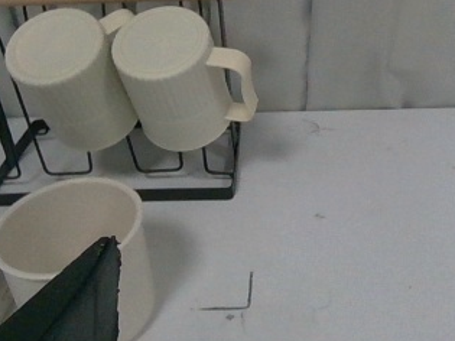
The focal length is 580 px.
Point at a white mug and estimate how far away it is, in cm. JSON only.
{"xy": [57, 57], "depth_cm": 42.4}
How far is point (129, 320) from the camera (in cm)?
37.4
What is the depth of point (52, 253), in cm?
41.0
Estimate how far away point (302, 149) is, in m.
0.584
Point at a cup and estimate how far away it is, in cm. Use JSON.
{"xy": [169, 61], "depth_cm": 42.3}
